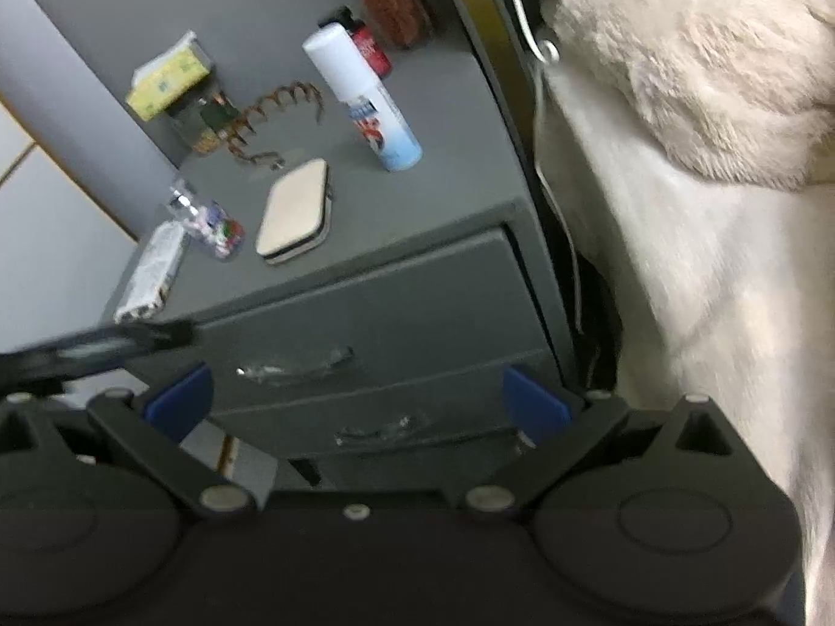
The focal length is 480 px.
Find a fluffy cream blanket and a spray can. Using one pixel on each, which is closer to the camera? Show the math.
Fluffy cream blanket: pixel (718, 47), depth ≈ 21.0 cm
Spray can: pixel (356, 85), depth ≈ 32.8 cm
Comparison: 21.0 < 32.8
Closer: fluffy cream blanket
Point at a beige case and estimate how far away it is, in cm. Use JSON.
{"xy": [295, 223], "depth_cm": 38.4}
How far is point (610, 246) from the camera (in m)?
0.337
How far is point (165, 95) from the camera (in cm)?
61.6
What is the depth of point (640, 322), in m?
0.284
